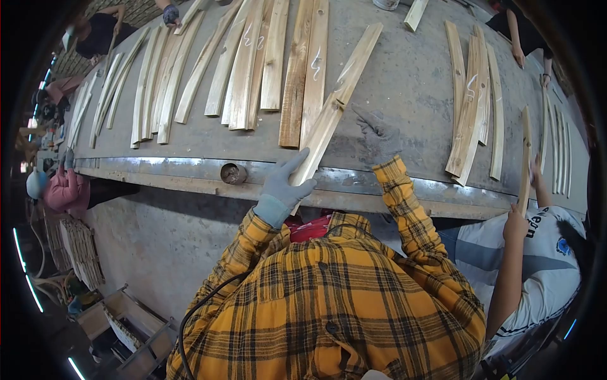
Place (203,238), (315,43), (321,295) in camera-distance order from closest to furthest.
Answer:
1. (321,295)
2. (315,43)
3. (203,238)

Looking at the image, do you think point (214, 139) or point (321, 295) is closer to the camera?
point (321, 295)

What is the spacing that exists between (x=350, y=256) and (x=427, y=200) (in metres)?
0.37

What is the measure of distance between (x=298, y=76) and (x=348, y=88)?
16.0 cm

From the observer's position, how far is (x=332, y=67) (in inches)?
18.04

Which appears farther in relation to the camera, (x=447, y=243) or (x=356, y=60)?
(x=447, y=243)

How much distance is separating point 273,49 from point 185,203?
146.0 cm

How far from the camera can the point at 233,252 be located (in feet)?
1.04

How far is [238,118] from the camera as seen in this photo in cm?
45.3

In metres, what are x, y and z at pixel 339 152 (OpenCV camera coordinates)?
(0.085, -0.097, 0.478)

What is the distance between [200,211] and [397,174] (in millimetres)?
1497

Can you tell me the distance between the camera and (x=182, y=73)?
50.4cm

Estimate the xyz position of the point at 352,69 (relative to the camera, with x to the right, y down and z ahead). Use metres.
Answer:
(0.108, -0.279, 0.374)

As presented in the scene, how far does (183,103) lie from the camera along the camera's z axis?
498mm

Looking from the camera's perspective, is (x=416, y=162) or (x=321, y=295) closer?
(x=321, y=295)

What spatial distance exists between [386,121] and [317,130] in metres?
0.13

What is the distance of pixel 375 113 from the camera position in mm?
338

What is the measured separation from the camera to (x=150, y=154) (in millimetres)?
547

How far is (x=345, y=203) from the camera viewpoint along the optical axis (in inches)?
19.13

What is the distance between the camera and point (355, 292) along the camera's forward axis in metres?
0.19

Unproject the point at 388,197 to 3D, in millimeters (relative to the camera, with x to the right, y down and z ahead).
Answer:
(170, 13, 374)

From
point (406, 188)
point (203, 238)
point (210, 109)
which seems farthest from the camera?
point (203, 238)

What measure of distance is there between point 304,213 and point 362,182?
0.88 metres
